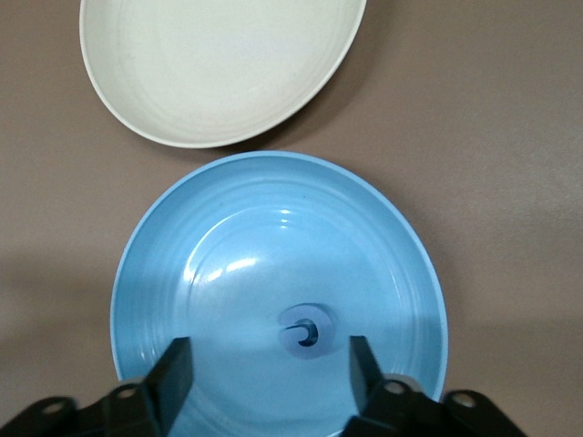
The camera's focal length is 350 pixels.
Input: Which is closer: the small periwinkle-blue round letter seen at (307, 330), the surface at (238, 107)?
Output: The small periwinkle-blue round letter seen at (307, 330).
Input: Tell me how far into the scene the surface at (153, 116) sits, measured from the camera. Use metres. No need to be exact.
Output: About 0.25 metres.
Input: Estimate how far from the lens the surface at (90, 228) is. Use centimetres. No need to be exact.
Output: About 27 centimetres.
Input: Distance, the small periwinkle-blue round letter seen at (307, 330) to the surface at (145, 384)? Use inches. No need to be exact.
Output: About 4 inches.
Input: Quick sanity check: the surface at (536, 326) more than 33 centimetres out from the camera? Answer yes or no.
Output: No.
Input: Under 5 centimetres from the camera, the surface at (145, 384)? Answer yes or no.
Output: No.
